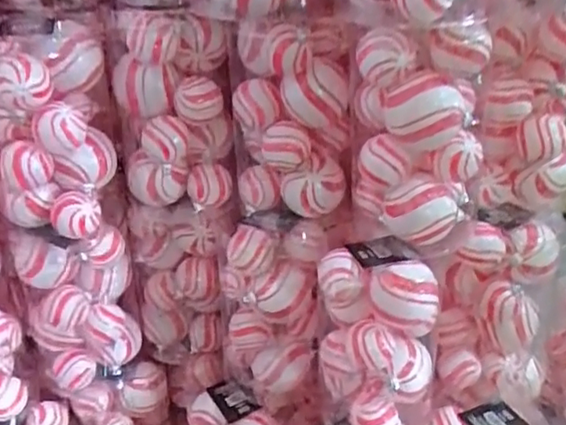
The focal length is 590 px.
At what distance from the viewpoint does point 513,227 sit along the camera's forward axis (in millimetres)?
640

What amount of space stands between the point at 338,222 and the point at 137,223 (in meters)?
0.235

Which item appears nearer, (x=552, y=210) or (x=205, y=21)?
(x=205, y=21)

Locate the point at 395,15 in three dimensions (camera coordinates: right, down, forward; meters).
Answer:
(0.095, -0.168, 0.503)

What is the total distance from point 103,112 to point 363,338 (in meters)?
0.374

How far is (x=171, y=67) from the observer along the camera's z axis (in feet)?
2.188

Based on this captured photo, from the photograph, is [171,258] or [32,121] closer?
[32,121]

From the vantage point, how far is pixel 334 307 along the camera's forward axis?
0.621 meters

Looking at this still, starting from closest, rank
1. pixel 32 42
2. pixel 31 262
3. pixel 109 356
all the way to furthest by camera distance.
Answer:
pixel 32 42
pixel 31 262
pixel 109 356

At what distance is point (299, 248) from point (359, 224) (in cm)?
6.9

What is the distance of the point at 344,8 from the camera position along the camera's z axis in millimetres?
533

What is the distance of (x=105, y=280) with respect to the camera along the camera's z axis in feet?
2.214

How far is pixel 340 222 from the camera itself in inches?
25.12

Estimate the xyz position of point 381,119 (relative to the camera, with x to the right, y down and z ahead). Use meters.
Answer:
(0.093, -0.087, 0.554)

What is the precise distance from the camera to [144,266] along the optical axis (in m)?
0.750

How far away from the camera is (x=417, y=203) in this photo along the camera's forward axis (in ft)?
1.815

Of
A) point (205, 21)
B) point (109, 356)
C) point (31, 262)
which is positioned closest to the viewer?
point (205, 21)

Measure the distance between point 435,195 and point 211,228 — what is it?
256mm

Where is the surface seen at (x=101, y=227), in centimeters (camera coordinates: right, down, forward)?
(-19.4, 1.6, 63.2)

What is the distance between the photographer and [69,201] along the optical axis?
2.021 ft

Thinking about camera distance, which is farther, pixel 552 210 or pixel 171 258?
pixel 171 258

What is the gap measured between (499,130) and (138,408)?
549 millimetres

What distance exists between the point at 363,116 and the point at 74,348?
0.446 metres
